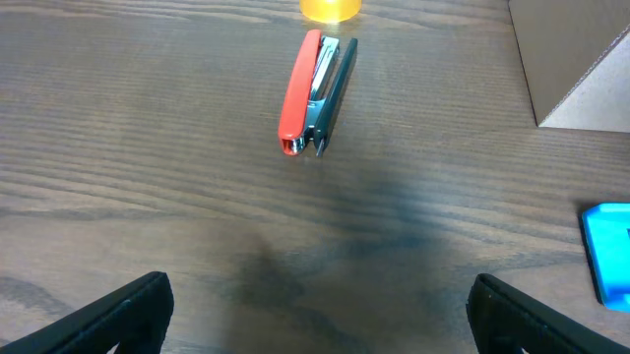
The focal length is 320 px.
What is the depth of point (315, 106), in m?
0.206
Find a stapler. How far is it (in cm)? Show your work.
Location: (309, 111)
Edge pixels: (288, 86), (340, 102)
Span in the image = √((340 - 288)² + (102 - 86)²) = 54 px
True span ≈ 3.7 cm
Distance from the camera = focal length · true span / span in the image = 320 · 3.7 / 54 = 21.9 cm
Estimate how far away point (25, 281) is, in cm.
18.0
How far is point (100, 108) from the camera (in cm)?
23.8
